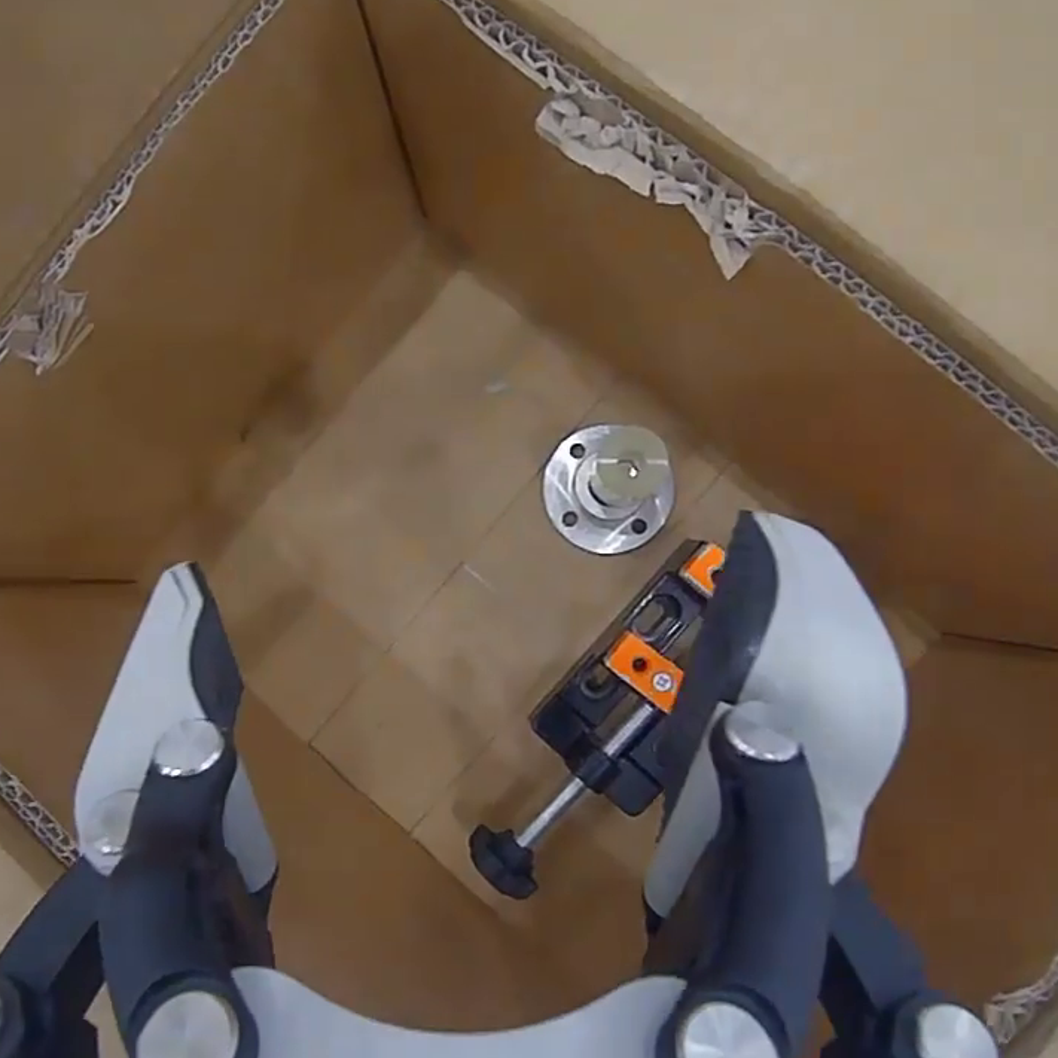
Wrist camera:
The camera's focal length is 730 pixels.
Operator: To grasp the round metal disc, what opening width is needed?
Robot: 5.7 cm
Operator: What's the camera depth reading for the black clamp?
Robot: 29.2 cm
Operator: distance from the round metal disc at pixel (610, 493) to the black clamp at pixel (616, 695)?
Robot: 8.4 cm
